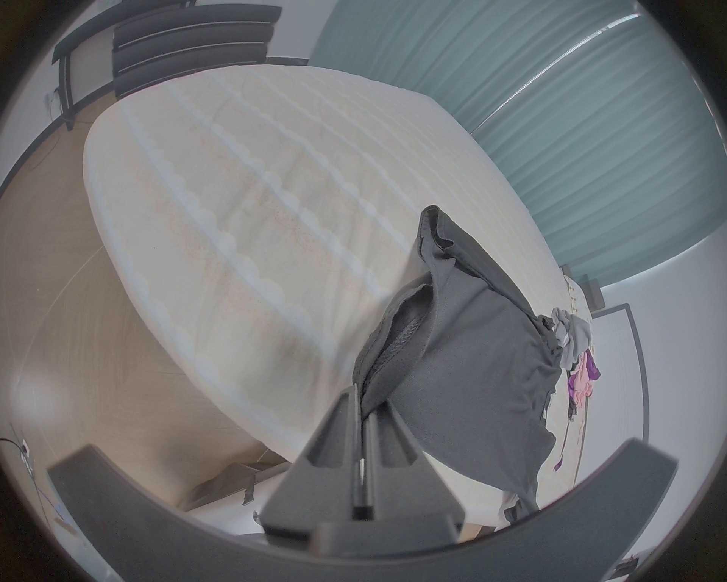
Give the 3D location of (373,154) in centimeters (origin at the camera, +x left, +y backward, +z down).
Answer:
(-1.6, -27.6, -21.8)

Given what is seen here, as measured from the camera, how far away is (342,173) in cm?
22.8

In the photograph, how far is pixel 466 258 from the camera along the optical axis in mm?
265

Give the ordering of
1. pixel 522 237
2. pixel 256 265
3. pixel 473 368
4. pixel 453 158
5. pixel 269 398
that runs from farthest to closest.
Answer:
pixel 522 237 > pixel 453 158 > pixel 473 368 > pixel 256 265 > pixel 269 398

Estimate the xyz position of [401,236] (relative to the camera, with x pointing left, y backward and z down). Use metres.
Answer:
(-0.048, -0.242, -0.069)

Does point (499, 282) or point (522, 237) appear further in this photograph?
point (522, 237)

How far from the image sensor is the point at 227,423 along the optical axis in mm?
394

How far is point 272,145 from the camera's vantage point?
0.188 metres

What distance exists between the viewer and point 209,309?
0.123m

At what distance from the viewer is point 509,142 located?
0.953m

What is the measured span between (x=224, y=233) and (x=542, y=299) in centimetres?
79.6

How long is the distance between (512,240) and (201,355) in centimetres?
71.3

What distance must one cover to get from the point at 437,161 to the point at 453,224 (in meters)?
0.248

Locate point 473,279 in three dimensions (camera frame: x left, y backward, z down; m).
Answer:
(-0.160, -0.264, -0.017)

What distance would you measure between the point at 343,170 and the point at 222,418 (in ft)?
2.042

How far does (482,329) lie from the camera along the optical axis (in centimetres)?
24.6

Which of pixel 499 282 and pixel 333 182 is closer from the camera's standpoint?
pixel 333 182

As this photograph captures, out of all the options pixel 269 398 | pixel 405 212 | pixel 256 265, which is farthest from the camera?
pixel 405 212

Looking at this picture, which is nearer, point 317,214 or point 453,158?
point 317,214

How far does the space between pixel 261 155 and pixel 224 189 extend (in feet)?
0.216

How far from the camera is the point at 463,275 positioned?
0.261m

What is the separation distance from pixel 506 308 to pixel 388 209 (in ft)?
0.871

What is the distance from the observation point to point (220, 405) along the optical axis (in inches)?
4.72
